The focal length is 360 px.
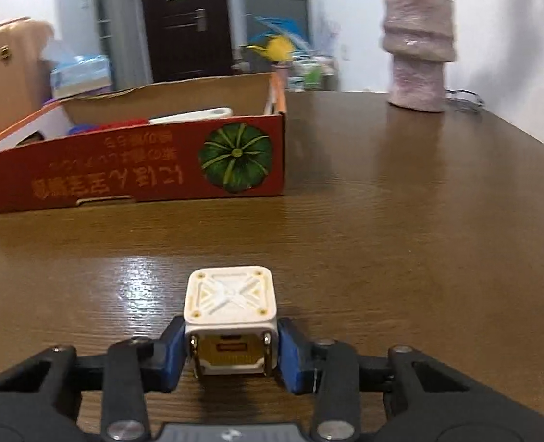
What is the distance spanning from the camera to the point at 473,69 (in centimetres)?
64.5

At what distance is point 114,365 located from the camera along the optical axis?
0.245ft

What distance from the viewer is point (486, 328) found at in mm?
167

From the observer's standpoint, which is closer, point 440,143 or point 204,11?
point 440,143

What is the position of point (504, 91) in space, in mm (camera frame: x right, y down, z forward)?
(454, -254, 551)

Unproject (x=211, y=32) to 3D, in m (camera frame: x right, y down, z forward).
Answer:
(-0.721, -2.446, 4.112)

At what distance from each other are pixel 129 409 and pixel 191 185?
0.241 m

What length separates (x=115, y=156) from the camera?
0.267 m

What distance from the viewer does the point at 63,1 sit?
2105mm

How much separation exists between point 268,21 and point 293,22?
181 mm

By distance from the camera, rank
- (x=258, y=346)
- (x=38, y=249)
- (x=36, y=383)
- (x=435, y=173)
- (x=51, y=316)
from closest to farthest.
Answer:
1. (x=36, y=383)
2. (x=258, y=346)
3. (x=51, y=316)
4. (x=38, y=249)
5. (x=435, y=173)

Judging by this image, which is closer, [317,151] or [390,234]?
[390,234]

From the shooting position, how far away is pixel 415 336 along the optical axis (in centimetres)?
16.8

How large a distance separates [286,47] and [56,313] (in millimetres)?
2558

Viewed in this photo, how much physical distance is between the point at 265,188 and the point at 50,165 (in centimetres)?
19.0

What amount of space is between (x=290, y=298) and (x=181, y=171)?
0.143m

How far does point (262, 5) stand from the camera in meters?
2.571

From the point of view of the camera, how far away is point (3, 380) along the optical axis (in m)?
0.059

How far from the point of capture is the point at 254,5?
2.568 m

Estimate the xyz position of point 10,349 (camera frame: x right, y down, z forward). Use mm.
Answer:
(-149, 73, 155)

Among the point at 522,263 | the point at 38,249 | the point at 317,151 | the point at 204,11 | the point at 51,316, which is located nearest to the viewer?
the point at 51,316

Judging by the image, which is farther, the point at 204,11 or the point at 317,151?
the point at 204,11

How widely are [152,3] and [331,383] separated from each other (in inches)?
195.39
